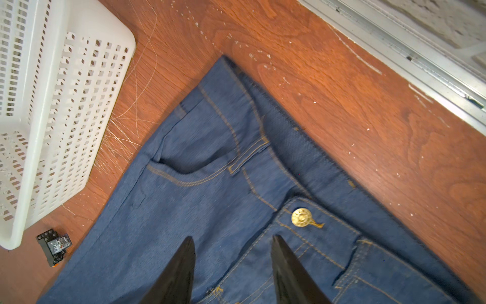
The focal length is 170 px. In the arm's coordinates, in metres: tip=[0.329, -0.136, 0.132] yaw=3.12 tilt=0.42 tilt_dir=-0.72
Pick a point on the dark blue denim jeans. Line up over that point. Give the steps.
Dark blue denim jeans: at (216, 182)
Going straight down, the gripper lands at: (262, 174)
Error right in the image ≈ -0.060 m
Error up in the image ≈ -0.017 m
Image right, in the arm's axes = (cos(yaw), sin(yaw)) = (cos(3.12), sin(3.12)) = (-1.000, 0.022)
Image up, in the arm's axes = (-sin(yaw), cos(yaw)) = (-0.022, -1.000)
Move = error right * image right + error up * image up = -0.060 * (-1.000, 0.022) + (-0.017) * (-0.022, -1.000) = (0.060, 0.016) m
Target = tip + move = (0.329, -0.136) + (0.060, 0.016) = (0.389, -0.120) m
Length of the move = sqrt(0.060^2 + 0.016^2) = 0.062 m
Lined up to begin with (within 0.02 m)? 0.062 >= 0.02, so no
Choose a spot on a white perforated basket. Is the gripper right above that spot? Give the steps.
White perforated basket: at (68, 71)
Going straight down, the gripper lands at: (262, 174)
Error right in the image ≈ -0.175 m
Error up in the image ≈ 0.103 m
Image right, in the arm's axes = (cos(yaw), sin(yaw)) = (cos(3.12), sin(3.12)) = (-1.000, 0.022)
Image up, in the arm's axes = (-sin(yaw), cos(yaw)) = (-0.022, -1.000)
Move = error right * image right + error up * image up = -0.175 * (-1.000, 0.022) + 0.103 * (-0.022, -1.000) = (0.173, -0.107) m
Target = tip + move = (0.329, -0.136) + (0.173, -0.107) = (0.502, -0.243) m
Length of the move = sqrt(0.173^2 + (-0.107)^2) = 0.203 m
Lined up (within 0.02 m)? 0.203 >= 0.02, so no
